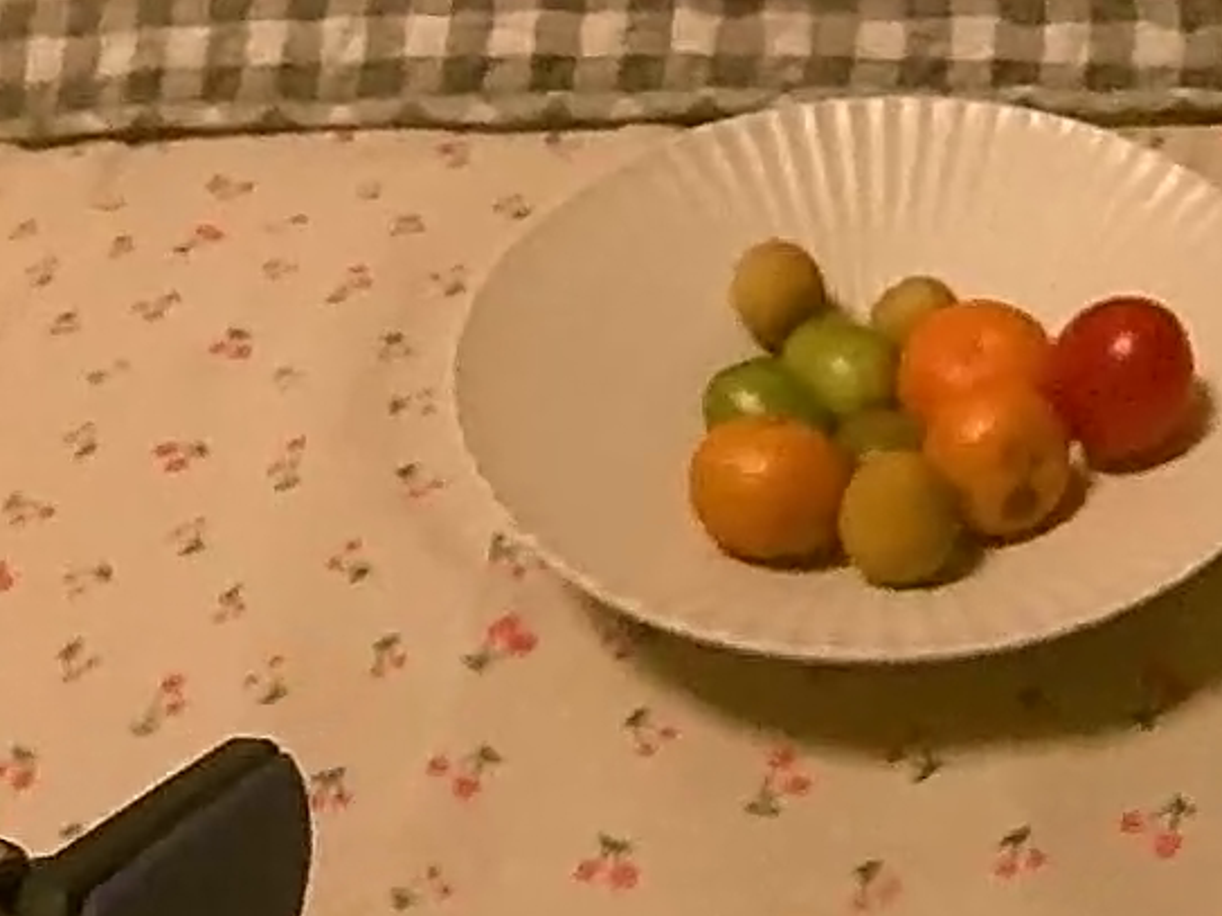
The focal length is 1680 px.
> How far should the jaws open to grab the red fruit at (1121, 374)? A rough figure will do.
0.03 m
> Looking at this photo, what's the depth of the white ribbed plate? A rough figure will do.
0.44 m
